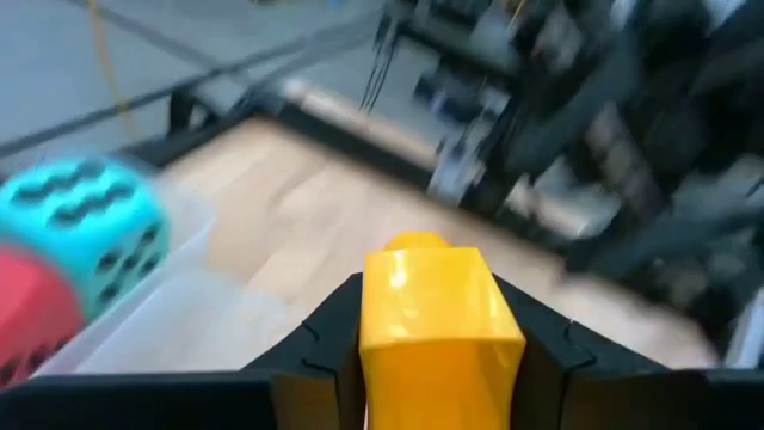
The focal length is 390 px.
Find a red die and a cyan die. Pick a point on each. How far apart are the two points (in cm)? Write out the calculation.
Red die: pixel (41, 315), depth ≈ 20.7 cm
Cyan die: pixel (80, 208), depth ≈ 24.6 cm
Gap across the image ≈ 6.0 cm
Depth gap = 24.6 − 20.7 = 3.9 cm
Total distance = √(gap across the image² + depth gap²) = √(6.0² + 3.9²) = 7.2 cm
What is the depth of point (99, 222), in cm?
24.5
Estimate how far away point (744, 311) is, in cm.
50.3
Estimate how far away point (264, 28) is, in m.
3.323
